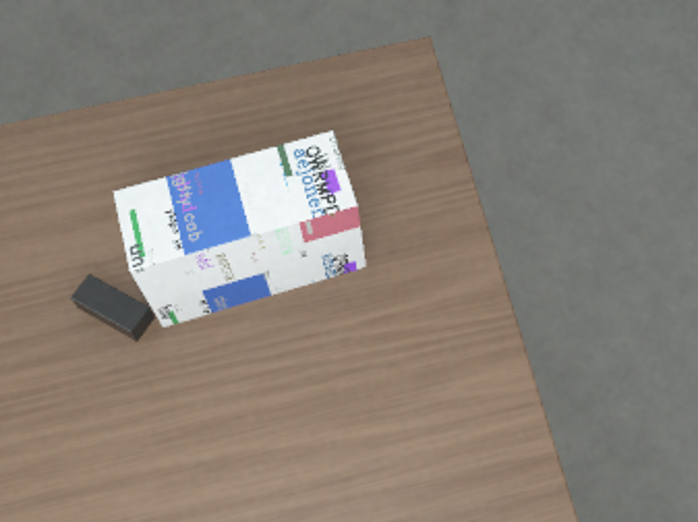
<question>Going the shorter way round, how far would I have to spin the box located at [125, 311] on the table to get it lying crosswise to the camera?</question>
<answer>Approx. 31 deg.</answer>
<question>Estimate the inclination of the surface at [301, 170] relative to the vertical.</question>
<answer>Approx. 90 deg.</answer>
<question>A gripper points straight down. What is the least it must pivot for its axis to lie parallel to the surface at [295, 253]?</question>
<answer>Approx. 0 deg.</answer>
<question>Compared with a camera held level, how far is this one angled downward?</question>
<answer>Approx. 65 deg.</answer>
